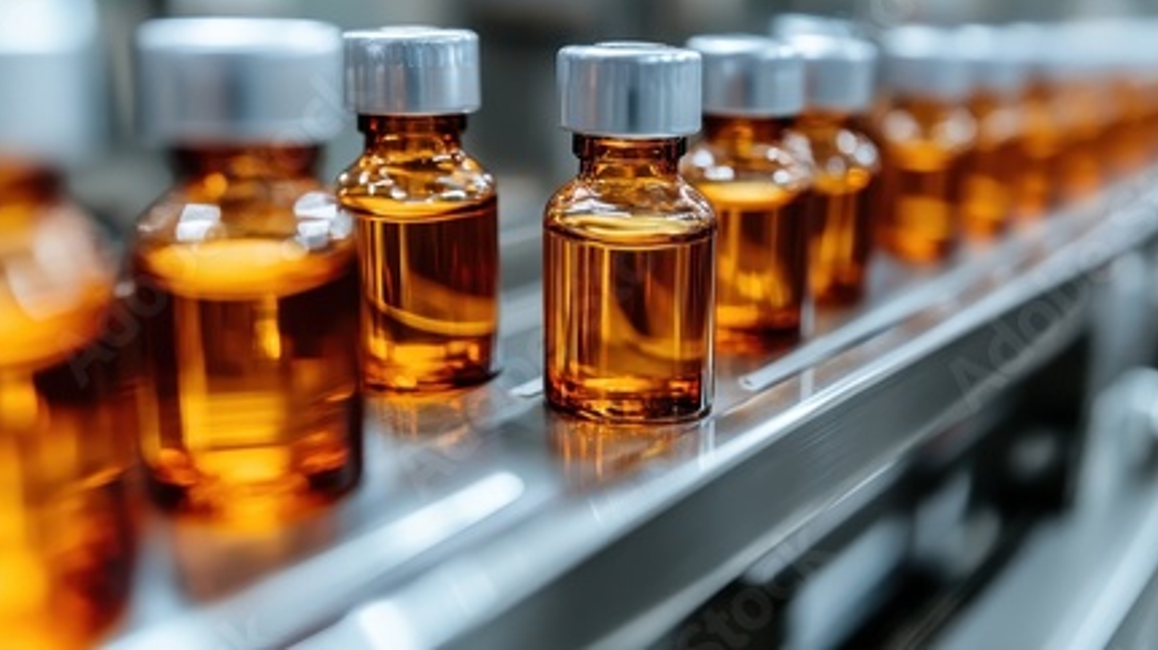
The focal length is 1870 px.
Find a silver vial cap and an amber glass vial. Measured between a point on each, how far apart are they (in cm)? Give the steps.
Silver vial cap: at (237, 81), depth ≈ 20.0 cm
Amber glass vial: at (245, 272), depth ≈ 22.0 cm
Offset in the image plane ≈ 2.1 cm
Depth offset = 22.0 − 20.0 = 2.0 cm
Distance = √(offset in the image plane² + depth offset²) = √(2.1² + 2.0²) = 2.9 cm
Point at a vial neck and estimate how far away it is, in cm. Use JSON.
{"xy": [245, 162], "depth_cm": 21.8}
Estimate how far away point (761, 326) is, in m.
0.28
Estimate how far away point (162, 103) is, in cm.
20.2
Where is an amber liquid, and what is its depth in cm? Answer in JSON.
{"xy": [251, 377], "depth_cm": 22.1}
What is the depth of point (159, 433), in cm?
22.2
